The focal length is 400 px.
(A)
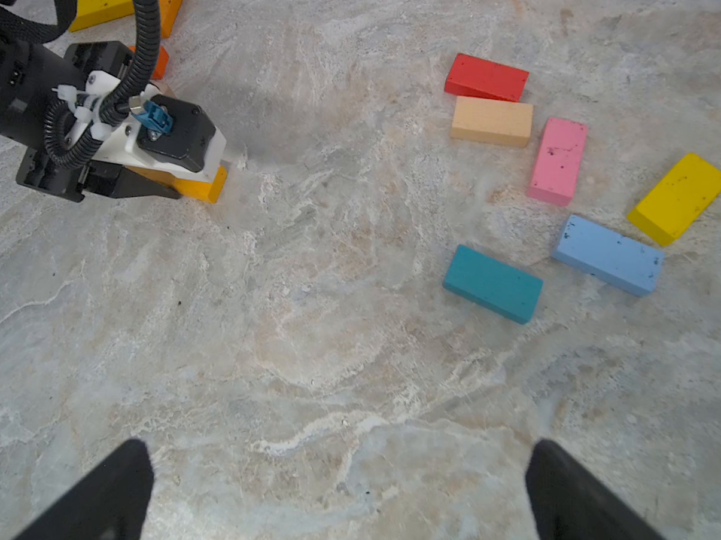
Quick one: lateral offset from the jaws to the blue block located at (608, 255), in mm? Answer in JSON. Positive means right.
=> {"right_mm": 178}
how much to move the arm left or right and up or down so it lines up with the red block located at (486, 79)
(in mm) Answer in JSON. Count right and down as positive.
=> {"right_mm": 116, "down_mm": -46}
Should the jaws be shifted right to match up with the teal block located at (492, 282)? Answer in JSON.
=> {"value": true}
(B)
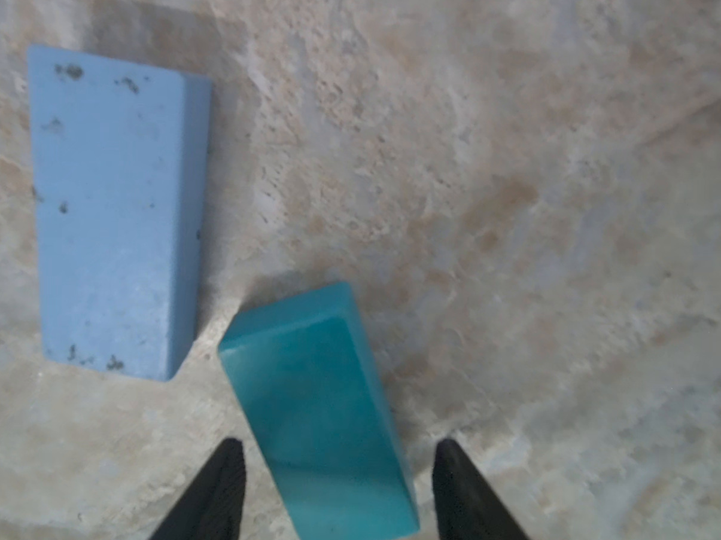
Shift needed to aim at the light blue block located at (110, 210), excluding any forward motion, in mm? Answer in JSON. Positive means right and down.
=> {"right_mm": -46, "down_mm": -57}
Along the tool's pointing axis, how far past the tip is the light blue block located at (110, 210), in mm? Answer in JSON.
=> {"value_mm": 9}
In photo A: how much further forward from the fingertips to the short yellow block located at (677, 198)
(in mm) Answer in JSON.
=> {"value_mm": 197}
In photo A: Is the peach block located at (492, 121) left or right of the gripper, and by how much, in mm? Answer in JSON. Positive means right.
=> {"right_mm": 116}
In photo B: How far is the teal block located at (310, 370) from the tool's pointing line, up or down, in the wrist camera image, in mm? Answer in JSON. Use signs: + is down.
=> {"down_mm": -27}
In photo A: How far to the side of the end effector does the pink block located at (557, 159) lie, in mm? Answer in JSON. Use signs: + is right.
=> {"right_mm": 159}
